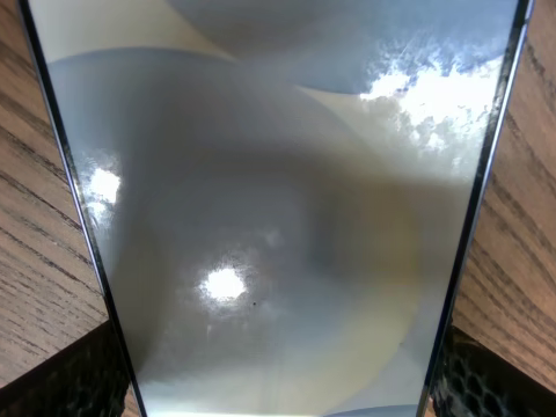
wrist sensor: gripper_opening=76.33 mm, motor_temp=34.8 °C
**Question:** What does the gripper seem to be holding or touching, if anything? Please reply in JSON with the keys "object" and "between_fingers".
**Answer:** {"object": "shiny grey flat-faced item with dark edges", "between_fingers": true}

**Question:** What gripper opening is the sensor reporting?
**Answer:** 76.33 mm

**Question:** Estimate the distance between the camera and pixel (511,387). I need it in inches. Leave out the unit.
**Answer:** 2.4

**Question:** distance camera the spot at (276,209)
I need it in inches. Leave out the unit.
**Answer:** 2.8

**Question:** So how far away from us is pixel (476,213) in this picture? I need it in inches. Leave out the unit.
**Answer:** 2.9

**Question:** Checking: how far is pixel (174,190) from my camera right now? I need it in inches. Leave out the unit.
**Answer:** 2.8

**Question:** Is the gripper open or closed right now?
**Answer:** The gripper is open, with its two fingers spread wide apart.

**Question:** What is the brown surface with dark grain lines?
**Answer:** It is a wooden surface, like a tabletop or floor.

